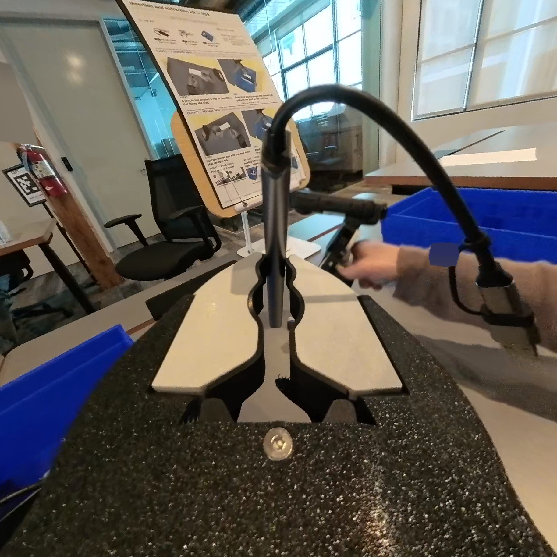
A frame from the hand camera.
Depth of the surface at (205, 54) from the viewer? Answer in a sentence.
Answer:
It's roughly 0.533 m from the lens.
Determine the additional camera distance of the surface at (507, 178) over the surface at (282, 197). Tell me briefly.
Answer:
0.591 m.
Where along the depth axis is the surface at (81, 248), counting from the camera? Tell me briefly.
Answer:
About 2.113 m from the camera.
Please tell me the depth of the surface at (240, 150) as seen from the camera. Answer in a sentence.
Answer:
The surface at (240, 150) sits about 0.568 m away.
Give the depth of the surface at (364, 408) relative to the camera. Tell me briefly.
Answer:
0.060 m.
